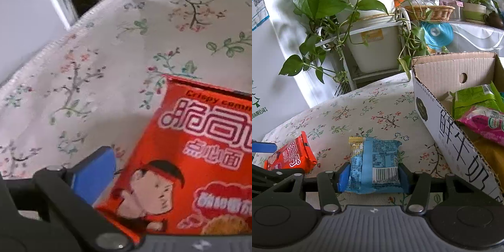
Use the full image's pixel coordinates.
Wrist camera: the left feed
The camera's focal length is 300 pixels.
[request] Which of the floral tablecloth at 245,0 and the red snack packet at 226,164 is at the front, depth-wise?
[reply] red snack packet
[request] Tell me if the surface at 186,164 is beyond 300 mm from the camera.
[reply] no
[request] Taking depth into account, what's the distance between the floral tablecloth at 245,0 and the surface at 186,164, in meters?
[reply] 0.172
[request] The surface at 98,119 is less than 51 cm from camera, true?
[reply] yes
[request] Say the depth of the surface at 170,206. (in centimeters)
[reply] 13.5
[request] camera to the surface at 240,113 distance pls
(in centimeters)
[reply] 14.0
